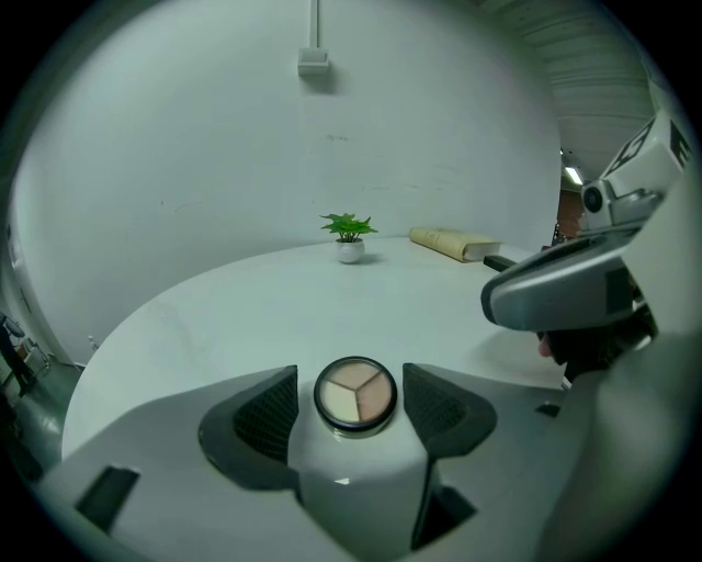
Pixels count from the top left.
distance camera to the makeup compact at x=357, y=394 (m)	0.081
point x=286, y=298 vs point x=286, y=229 farther	point x=286, y=229
relative depth point x=196, y=272 wrt point x=398, y=366 (m)	0.339
point x=305, y=243 depth value (m)	0.516
